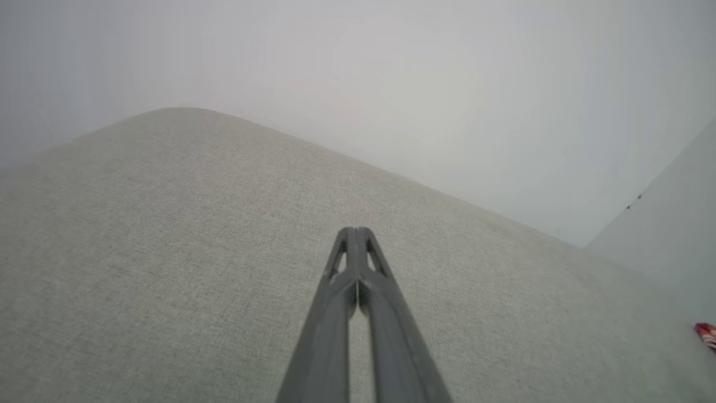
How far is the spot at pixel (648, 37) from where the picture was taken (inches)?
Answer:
19.6 inches
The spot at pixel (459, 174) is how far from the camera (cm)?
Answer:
69.1 centimeters
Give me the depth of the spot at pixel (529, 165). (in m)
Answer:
0.665 meters
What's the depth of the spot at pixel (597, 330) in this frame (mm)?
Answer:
305 millimeters
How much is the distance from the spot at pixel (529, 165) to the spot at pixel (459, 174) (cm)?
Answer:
16.5 centimeters
